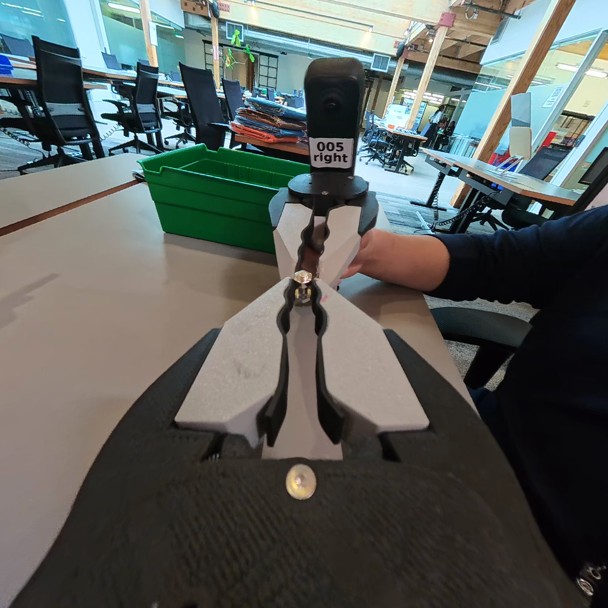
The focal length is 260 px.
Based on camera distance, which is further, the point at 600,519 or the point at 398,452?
the point at 600,519

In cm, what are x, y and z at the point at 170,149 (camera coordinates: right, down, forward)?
(-209.6, -241.9, 399.7)

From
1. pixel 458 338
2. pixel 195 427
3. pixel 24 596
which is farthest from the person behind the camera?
pixel 458 338

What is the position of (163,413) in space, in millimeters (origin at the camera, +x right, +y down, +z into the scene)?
(-36, 28, 66)

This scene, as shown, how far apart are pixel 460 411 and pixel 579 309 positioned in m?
0.363

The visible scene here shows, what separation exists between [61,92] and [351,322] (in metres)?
3.278

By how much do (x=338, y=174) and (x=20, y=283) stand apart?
0.352m

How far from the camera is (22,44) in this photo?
370.5 cm

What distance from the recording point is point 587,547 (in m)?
0.221

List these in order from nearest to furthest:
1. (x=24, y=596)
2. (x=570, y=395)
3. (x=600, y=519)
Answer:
1. (x=24, y=596)
2. (x=600, y=519)
3. (x=570, y=395)

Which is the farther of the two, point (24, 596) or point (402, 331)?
point (402, 331)

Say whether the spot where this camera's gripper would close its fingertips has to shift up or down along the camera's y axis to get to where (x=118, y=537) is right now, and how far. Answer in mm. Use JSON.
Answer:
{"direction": "down", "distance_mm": 54}

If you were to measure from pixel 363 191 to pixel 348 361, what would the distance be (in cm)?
18.5

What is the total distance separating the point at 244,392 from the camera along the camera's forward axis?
0.072 m

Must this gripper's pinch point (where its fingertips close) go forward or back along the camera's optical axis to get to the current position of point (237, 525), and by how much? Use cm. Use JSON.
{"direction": "back", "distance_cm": 10.8}

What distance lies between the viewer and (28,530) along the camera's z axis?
0.135m

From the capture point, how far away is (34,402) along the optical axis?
0.604 ft

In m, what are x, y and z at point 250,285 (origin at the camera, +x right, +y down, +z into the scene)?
(-0.071, -0.025, 0.338)

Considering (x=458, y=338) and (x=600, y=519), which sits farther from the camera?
(x=458, y=338)

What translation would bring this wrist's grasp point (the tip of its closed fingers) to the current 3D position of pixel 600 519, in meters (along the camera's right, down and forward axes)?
(0.257, 0.201, 0.068)

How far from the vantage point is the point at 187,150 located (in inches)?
17.68

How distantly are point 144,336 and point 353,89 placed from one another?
0.274 meters

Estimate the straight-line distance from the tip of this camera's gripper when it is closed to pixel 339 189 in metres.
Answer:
0.118

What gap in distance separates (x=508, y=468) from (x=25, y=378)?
0.969ft

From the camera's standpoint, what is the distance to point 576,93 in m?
3.860

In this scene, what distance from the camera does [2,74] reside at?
183.8 cm

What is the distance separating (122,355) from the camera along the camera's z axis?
0.225 m
